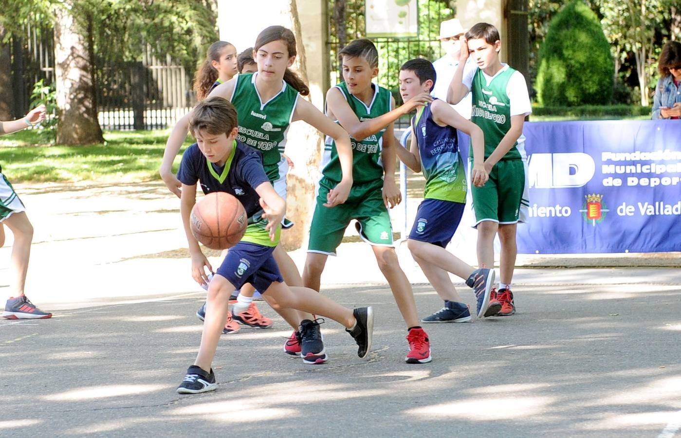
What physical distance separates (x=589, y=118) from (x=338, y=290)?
43.8 meters

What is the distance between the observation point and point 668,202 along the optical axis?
59.1ft

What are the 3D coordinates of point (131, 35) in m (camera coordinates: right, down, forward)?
(-5.67, -4.96, 52.54)

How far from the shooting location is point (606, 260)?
18384 mm

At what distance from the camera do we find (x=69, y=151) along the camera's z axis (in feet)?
149

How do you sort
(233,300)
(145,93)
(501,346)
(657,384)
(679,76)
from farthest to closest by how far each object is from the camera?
(145,93), (679,76), (233,300), (501,346), (657,384)

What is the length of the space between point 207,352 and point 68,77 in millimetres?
41033

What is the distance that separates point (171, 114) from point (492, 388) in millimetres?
57635

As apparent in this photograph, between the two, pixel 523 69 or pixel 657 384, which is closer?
pixel 657 384

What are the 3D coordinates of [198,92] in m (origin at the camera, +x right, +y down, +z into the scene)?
(-1.08, -0.96, 14.74)

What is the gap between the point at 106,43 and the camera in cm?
5348

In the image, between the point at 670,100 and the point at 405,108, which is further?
the point at 670,100

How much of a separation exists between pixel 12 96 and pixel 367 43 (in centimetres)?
5215

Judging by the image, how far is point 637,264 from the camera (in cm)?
1819

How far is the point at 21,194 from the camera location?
1282 inches

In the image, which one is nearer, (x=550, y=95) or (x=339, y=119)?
(x=339, y=119)

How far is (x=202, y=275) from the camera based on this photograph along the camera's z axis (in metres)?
10.2

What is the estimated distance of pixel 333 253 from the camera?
12.0 meters

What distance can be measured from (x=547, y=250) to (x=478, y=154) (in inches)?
228

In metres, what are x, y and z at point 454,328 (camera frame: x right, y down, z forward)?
(0.77, 0.75, 13.19)

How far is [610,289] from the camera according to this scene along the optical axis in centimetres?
1602

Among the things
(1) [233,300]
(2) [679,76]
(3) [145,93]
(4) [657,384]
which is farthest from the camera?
(3) [145,93]

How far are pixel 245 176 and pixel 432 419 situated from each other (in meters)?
1.74
